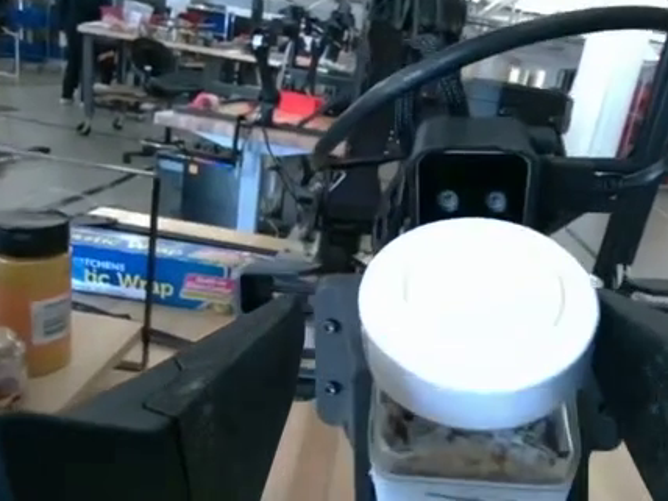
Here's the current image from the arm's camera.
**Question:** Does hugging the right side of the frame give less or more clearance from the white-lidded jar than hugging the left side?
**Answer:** Less

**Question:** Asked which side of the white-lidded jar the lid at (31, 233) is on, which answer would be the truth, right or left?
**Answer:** Left

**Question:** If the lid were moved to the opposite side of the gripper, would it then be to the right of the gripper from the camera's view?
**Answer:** Yes

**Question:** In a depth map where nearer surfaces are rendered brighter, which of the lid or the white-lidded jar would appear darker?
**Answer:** The lid

